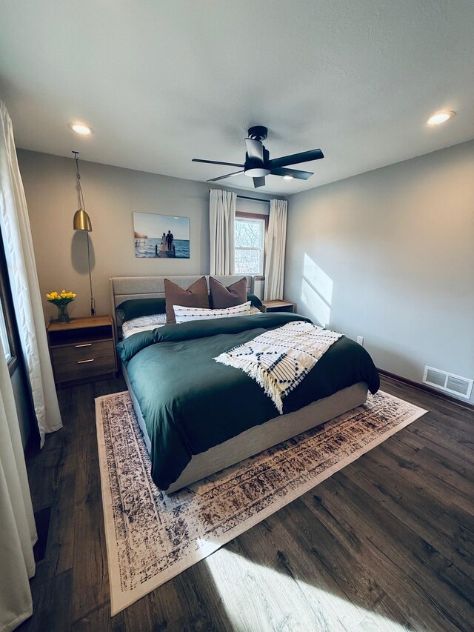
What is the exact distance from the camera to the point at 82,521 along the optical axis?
1.48 meters

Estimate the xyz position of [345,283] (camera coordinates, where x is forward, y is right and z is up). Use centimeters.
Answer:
(380, 161, 48)

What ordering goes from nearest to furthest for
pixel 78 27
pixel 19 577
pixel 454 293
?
pixel 19 577
pixel 78 27
pixel 454 293

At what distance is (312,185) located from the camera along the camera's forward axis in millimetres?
4027

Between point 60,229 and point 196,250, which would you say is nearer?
point 60,229

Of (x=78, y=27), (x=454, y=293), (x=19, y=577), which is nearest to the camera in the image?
(x=19, y=577)

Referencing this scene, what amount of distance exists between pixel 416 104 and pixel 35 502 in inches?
148

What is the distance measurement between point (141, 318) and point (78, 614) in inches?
102

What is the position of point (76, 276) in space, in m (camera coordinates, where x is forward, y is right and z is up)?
(3.26, -2.04, 0.50)

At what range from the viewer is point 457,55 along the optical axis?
4.75 feet

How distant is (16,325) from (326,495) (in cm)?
268

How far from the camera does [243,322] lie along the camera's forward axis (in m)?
2.79

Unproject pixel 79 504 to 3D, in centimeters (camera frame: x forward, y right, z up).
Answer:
(158, -97, -116)

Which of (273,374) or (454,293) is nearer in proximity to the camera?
(273,374)

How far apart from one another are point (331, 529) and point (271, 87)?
110 inches

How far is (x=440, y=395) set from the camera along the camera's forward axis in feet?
9.45

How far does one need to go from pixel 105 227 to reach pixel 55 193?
0.61 m

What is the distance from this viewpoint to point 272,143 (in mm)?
2576

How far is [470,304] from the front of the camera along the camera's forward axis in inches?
103

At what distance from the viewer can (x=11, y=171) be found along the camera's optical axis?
187cm

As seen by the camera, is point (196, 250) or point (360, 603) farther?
point (196, 250)

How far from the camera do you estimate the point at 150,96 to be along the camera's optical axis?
1851mm

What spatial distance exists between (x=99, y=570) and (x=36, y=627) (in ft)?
0.84
